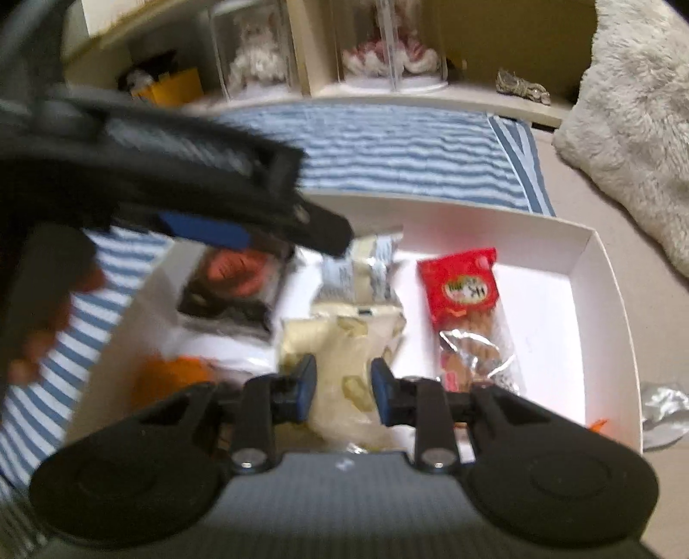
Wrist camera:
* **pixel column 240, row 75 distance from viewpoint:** 474 millimetres
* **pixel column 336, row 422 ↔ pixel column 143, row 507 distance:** 124 millimetres
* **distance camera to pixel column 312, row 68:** 437 millimetres
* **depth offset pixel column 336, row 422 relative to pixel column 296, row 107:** -296 millimetres
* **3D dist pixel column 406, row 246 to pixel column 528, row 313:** 106 millimetres
